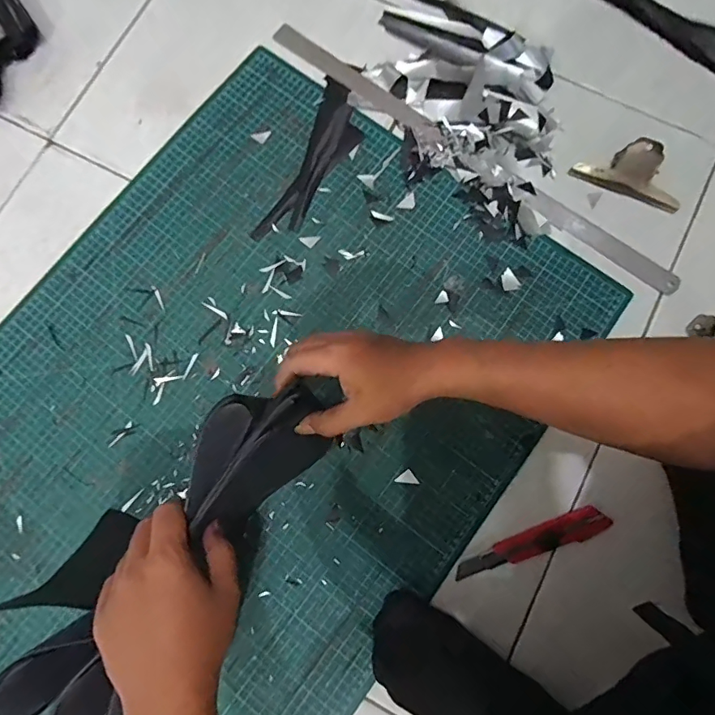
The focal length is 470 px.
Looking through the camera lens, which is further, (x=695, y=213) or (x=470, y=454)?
(x=695, y=213)

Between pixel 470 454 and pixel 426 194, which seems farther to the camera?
pixel 426 194

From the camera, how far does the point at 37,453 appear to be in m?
0.555

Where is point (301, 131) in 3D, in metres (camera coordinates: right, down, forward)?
(-0.074, -0.301, 0.629)

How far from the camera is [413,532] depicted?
1.742ft

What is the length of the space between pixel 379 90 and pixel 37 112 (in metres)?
0.464

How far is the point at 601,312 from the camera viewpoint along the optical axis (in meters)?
0.577

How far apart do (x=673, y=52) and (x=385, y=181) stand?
43.7cm

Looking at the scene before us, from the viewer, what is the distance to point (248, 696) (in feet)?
1.654

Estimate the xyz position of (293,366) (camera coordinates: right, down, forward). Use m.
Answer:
(-0.052, 0.007, 0.381)

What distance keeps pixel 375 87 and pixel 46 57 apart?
46.2cm

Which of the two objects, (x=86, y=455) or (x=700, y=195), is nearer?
(x=86, y=455)

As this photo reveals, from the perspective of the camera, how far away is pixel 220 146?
2.053 ft

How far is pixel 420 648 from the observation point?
1.619ft

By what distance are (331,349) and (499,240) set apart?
333 millimetres

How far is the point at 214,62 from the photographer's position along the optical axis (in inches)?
25.49

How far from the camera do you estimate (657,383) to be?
1.001 feet

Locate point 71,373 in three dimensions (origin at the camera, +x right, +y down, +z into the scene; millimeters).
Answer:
(-346, 19, 570)

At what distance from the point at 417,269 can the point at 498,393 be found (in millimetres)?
273

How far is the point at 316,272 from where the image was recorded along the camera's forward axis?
0.587 meters

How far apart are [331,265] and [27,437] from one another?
41.7 centimetres

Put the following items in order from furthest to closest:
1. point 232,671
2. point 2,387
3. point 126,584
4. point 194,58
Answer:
1. point 194,58
2. point 2,387
3. point 232,671
4. point 126,584

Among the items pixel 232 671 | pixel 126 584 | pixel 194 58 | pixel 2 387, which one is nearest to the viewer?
pixel 126 584
